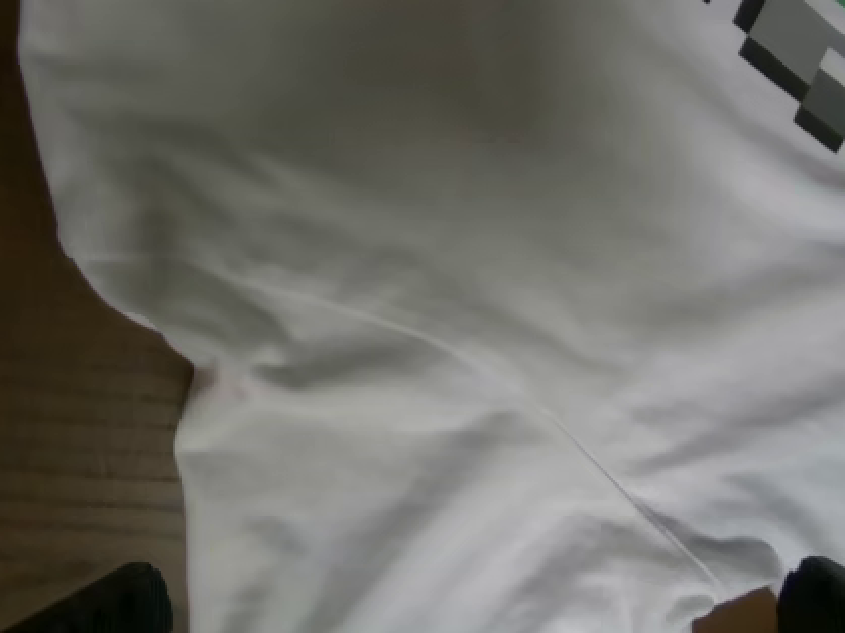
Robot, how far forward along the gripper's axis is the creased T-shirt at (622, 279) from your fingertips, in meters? It's 0.114 meters.
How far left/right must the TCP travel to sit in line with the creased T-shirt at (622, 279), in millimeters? From here, 43 millimeters to the right.
